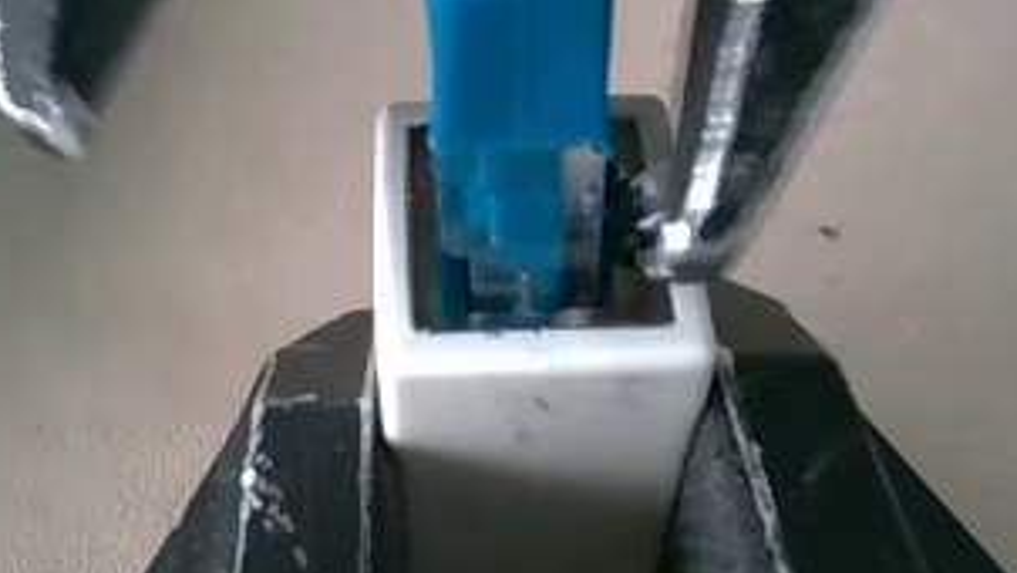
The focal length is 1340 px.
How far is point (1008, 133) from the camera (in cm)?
12.4
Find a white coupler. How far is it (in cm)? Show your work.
Position in the image: (540, 436)
Edges: (378, 380), (712, 380)
Size in the image = 712 − 378 = 334 px
Real size ≈ 1.8 cm
Distance = focal length × real size ÷ size in the image = 1340 × 1.8 ÷ 334 = 7.2 cm
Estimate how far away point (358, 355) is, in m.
0.084
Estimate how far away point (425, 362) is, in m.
0.073
